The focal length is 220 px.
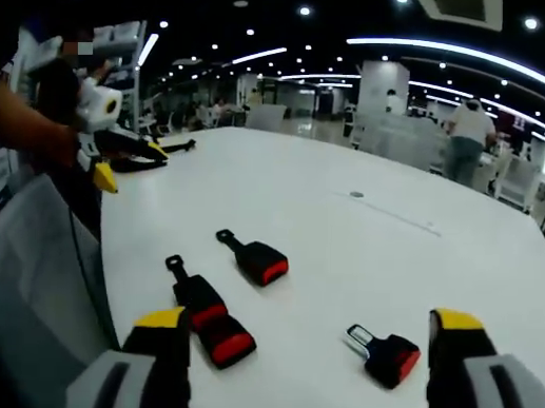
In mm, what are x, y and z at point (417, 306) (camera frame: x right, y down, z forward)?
(198, 142, 235)

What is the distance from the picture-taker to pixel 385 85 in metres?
4.58

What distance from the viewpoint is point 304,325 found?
230mm

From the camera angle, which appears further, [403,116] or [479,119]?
[479,119]

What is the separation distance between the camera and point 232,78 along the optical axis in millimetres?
5936

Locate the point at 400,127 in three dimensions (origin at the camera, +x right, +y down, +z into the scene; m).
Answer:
(0.741, -0.472, 1.108)

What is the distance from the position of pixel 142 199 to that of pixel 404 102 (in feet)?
20.42

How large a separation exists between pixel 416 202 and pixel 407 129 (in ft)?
2.54

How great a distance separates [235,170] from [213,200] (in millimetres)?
247

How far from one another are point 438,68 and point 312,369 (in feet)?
21.18

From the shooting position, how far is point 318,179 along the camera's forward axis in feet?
2.24

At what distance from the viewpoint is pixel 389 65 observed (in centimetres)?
429.1

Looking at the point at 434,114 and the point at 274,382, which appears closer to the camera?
the point at 274,382

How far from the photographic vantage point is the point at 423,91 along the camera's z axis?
459.7 cm

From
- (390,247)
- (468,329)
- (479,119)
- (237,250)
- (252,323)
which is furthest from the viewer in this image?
(479,119)

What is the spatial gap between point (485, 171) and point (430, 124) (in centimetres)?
186.1

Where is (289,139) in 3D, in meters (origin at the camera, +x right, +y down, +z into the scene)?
(0.098, -0.398, 1.332)

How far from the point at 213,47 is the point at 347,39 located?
11.723ft

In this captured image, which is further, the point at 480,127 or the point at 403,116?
the point at 480,127

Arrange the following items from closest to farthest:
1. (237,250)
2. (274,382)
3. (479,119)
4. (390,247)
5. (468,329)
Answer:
(468,329)
(274,382)
(237,250)
(390,247)
(479,119)

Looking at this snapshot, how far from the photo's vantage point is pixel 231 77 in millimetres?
5908

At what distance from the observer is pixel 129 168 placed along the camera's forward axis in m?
0.77

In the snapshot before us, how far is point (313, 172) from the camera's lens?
75.0 centimetres
